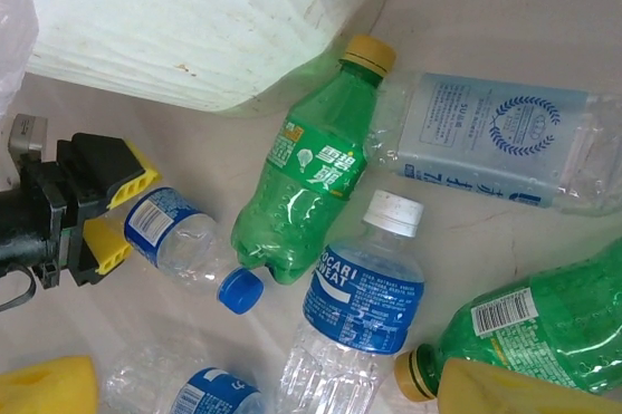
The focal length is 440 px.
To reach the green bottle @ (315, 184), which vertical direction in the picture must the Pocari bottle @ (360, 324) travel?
up
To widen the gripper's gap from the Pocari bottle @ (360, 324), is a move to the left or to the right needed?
left
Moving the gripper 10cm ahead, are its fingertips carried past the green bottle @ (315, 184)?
no
